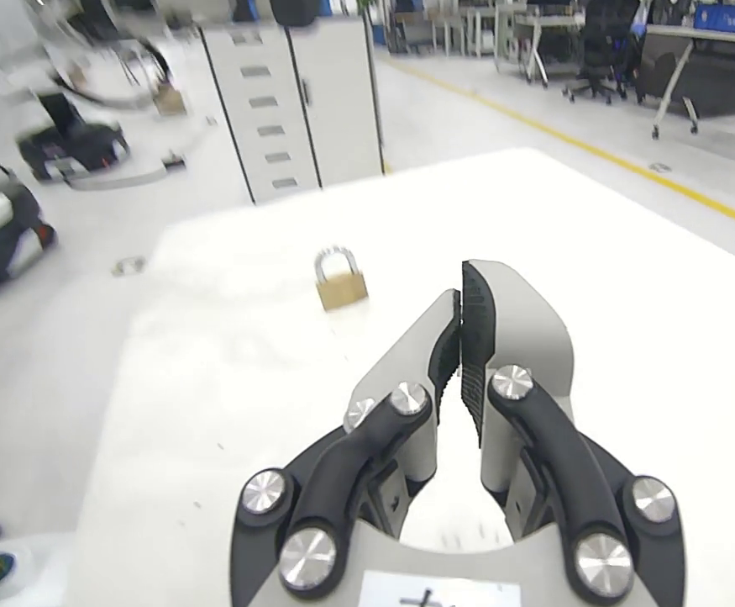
The camera depth at the brass padlock at (339, 282) is 15.3 inches.
The camera depth at the spot at pixel (332, 389) is 12.6 inches.
Relative to the camera, the spot at pixel (512, 482) sits at a depth of 3.3 inches.
From the lens, the spot at pixel (732, 55) is about 77.7 inches away.
